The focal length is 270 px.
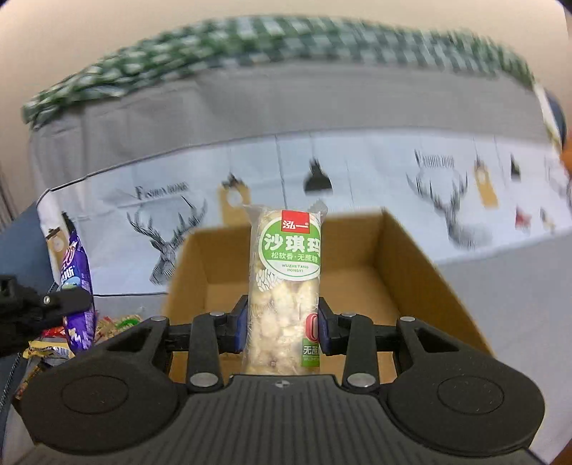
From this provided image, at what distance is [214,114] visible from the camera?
0.479m

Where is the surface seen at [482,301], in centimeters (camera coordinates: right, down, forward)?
(34.7, 10.8, 36.1)

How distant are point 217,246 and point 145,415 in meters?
0.331

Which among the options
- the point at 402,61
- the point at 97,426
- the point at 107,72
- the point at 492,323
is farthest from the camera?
the point at 402,61

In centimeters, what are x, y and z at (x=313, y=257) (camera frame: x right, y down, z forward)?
(1.5, 0.9, 13.3)

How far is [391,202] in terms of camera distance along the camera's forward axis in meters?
0.531

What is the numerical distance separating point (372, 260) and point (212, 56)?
494mm

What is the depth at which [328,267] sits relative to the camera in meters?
0.409

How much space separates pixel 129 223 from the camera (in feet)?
1.697

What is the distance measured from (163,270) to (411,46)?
770 mm

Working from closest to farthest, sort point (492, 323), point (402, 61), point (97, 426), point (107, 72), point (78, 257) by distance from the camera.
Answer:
point (97, 426), point (78, 257), point (492, 323), point (107, 72), point (402, 61)

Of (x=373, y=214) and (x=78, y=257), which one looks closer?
(x=78, y=257)

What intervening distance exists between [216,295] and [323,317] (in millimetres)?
312

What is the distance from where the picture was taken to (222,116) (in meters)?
0.482

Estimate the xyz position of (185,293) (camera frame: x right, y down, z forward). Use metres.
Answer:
(-0.118, 0.065, 0.301)

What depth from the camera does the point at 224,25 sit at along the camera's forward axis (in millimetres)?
502

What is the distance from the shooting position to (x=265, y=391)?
55mm

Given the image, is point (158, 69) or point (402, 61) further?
point (402, 61)

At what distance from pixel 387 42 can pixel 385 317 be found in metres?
0.592

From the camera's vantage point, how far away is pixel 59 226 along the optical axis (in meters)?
0.424

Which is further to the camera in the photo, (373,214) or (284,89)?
(284,89)

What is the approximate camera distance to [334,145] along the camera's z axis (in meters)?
0.519

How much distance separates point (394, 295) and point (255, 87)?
18.04 inches
